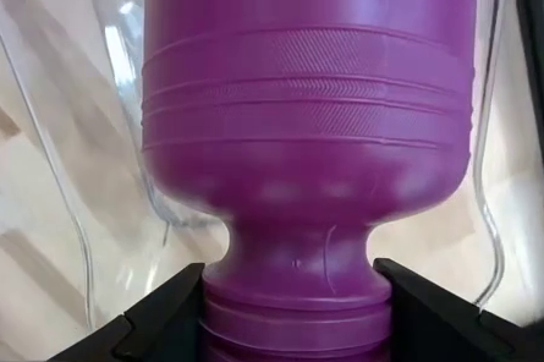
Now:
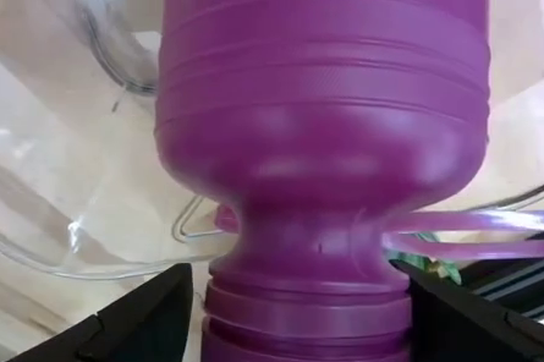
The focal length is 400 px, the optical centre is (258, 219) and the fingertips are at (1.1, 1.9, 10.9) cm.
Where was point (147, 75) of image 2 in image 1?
[189, 218]
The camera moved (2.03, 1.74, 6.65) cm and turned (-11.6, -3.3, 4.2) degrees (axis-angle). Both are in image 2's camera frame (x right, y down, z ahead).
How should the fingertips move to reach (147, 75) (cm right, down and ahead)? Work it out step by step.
In image 1: (189, 218)
Lens distortion: small
Corrected for the turn = (189, 218) rotated by (11.6, 3.3, -4.2) degrees = (209, 141)
Disparity in y = 141 - 75 = 66 px
Pixels from centre = 141 - 219 = -78 px
Depth = (focal length · move down - pixels from centre · move ahead) / disparity = (400 · 1.74 - (-78) · 6.65) / 66 = (696 - (-518.7)) / 66 = 1214.7 / 66 = 18.4 cm
Right of the camera = (x - centre x) · depth / focal length = (147 - 258) · 18.4 / 400 = -5.1 cm
Down from the camera = (y - centre y) · depth / focal length = (75 - 219) · 18.4 / 400 = -6.6 cm
Offset = (right, down, depth) - fingertips = (-5.1, -6.6, 18.4) - (1.1, 1.9, 10.9) = (-6.2, -8.5, 7.5) cm
Between the fingers? no
